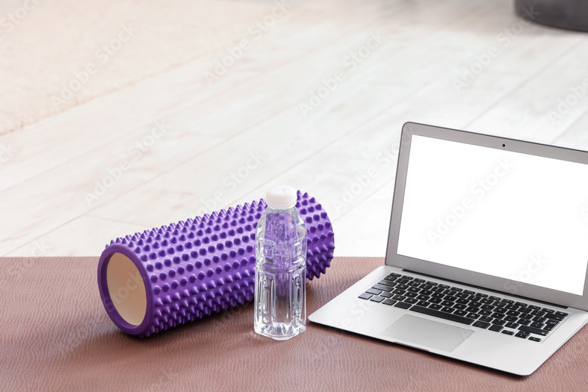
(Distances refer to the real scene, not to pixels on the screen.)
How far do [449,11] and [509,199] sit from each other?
289cm

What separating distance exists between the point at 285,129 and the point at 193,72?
62 cm

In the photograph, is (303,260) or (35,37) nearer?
(303,260)

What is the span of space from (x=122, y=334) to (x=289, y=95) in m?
1.78

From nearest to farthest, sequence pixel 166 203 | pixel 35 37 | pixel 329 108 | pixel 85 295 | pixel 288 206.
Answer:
1. pixel 288 206
2. pixel 85 295
3. pixel 166 203
4. pixel 329 108
5. pixel 35 37

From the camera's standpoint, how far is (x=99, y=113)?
251 cm

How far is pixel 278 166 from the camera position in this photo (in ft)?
7.11

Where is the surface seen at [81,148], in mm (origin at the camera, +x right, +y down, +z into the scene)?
(-556, -125, 2257)

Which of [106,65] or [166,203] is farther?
[106,65]

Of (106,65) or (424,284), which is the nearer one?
(424,284)

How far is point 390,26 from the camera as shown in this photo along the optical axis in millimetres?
3526

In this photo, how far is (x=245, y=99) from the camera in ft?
8.72

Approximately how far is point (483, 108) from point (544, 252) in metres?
1.64

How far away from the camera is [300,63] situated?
3.02 meters

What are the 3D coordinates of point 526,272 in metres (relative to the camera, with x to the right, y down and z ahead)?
(0.28, 0.09, 1.03)

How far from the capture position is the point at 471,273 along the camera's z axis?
1.06 m

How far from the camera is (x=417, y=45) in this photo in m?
3.26

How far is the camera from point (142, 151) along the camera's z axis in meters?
2.25

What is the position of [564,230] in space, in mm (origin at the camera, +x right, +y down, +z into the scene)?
(315, 40, 1007)

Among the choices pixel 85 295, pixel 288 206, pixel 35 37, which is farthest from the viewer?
pixel 35 37

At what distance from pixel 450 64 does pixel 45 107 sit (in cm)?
139

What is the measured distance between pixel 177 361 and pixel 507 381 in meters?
0.35

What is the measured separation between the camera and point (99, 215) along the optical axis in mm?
1876
